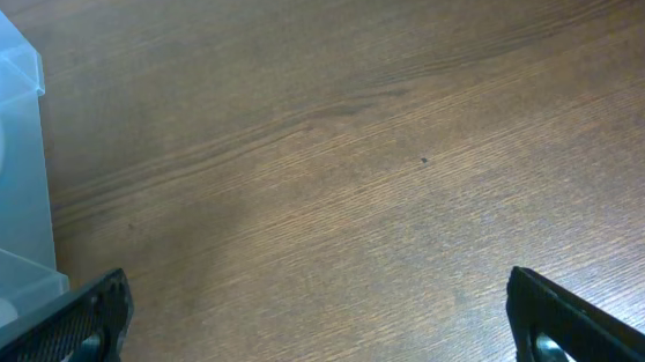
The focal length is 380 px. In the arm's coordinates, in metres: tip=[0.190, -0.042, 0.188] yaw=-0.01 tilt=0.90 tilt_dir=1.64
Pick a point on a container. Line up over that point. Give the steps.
Container: pixel (4, 280)
Spot straight below the gripper: (337, 322)
Gap right in the image ≈ -0.249 m
Gap up in the image ≈ 0.026 m
Image right, in the arm's axes = (cos(yaw), sin(yaw)) = (cos(-0.01), sin(-0.01)) = (1.000, -0.010)
Image up, in the arm's axes = (-sin(yaw), cos(yaw)) = (0.010, 1.000)
Move = gap right × image right + gap up × image up = -0.249 × (1.000, -0.010) + 0.026 × (0.010, 1.000) = (-0.249, 0.028) m
New position = tip + move = (0.190, -0.042) + (-0.249, 0.028) = (-0.059, -0.014) m
Length of the move = √((-0.249)² + 0.028²) = 0.251 m
Lined up before the move (within 0.02 m)? 0.251 ≥ 0.02, so no
